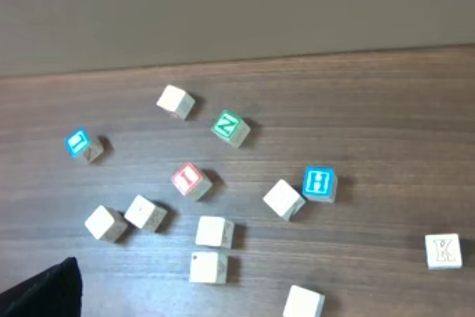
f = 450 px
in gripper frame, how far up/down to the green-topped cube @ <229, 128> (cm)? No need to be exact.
down by 15 centimetres
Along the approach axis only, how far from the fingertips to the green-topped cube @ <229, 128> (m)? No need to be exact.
0.40 metres
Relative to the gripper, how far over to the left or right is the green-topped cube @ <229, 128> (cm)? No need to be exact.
left by 8 centimetres
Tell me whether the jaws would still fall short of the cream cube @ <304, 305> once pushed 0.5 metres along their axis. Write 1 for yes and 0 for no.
0
